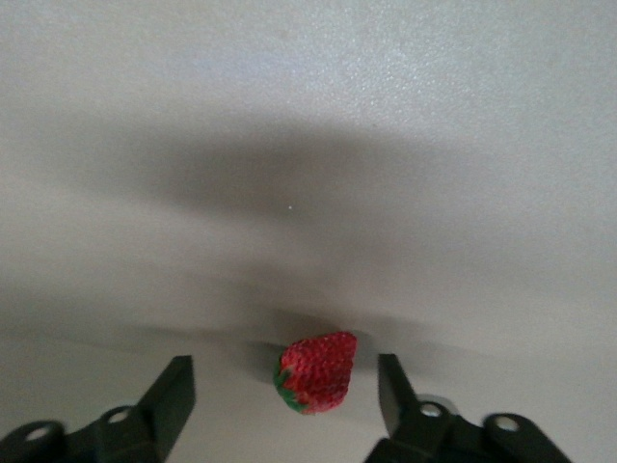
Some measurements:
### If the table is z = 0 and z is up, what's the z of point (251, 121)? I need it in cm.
Around 0.0 cm

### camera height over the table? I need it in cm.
Around 14.9 cm

